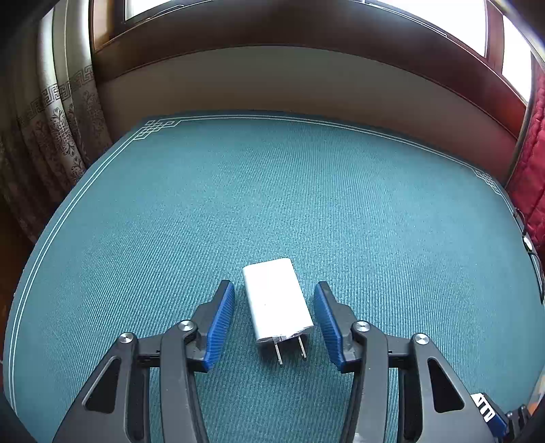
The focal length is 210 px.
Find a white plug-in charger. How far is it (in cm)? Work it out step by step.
Position in the image: (278, 300)
Endpoints: (251, 318), (307, 306)
Size in pixels = √((307 − 251)² + (318 − 306)²) = 57 px
Real size ≈ 2.8 cm
Distance from the camera = focal length × real size / size in pixels = 210 × 2.8 / 57 = 10.3 cm
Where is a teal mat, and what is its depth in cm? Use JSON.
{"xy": [273, 191], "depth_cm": 18.2}
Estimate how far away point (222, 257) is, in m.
0.14
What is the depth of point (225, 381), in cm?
9.0
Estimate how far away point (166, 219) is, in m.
0.16
